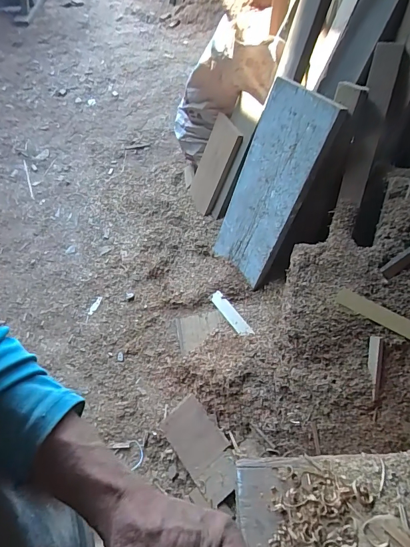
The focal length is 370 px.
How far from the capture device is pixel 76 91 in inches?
87.62

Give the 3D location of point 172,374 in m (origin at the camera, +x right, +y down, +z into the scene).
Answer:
(-0.106, 0.332, 1.222)

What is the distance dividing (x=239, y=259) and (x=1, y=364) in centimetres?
110.7

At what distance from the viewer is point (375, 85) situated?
101.4 centimetres

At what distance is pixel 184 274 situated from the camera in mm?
1435

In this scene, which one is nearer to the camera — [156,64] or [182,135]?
[182,135]

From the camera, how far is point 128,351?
1.292 m

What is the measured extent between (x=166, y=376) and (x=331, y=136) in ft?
2.917

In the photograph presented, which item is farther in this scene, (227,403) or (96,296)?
(96,296)

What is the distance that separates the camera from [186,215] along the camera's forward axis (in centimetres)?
158.2

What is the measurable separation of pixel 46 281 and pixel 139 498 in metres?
1.340

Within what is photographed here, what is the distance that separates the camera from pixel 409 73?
3.267 ft

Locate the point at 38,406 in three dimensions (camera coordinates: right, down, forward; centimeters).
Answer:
(-12.9, 10.3, 29.0)

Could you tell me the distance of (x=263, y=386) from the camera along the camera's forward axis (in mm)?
1077

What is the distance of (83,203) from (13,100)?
948 millimetres

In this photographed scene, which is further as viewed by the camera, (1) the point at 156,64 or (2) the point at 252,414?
(1) the point at 156,64

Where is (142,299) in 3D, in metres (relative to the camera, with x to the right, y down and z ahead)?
(-0.236, 0.099, 1.402)

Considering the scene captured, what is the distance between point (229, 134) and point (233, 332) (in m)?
0.765

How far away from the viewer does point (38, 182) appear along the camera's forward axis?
1.829 metres

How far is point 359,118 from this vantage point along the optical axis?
1.011 meters

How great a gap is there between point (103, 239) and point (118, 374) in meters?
0.606

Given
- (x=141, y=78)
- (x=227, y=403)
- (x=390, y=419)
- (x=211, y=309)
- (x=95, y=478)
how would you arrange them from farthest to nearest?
(x=141, y=78)
(x=211, y=309)
(x=227, y=403)
(x=390, y=419)
(x=95, y=478)

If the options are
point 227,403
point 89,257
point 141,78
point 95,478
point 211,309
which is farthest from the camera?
point 141,78
